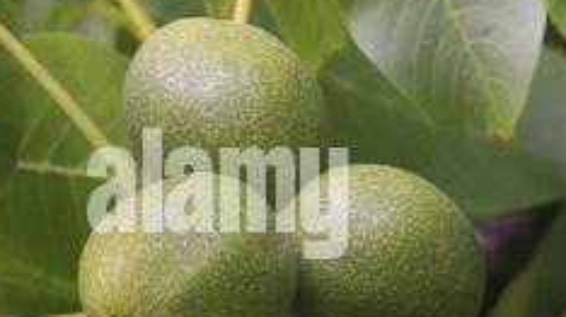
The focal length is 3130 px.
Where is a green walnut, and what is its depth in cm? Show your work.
Pixel: (187, 279)
Opposite edges: (83, 306), (296, 252)
Size in the image = sqrt((296 - 83)^2 + (306 - 252)^2) = 220 px
True size ≈ 4.7 cm
Depth = focal length * true size / size in the image = 3130 * 4.7 / 220 = 66.9 cm
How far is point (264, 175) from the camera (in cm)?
69.6
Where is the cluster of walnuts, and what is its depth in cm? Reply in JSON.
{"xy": [264, 267], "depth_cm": 66.7}
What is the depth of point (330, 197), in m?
0.69
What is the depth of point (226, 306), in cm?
66.2
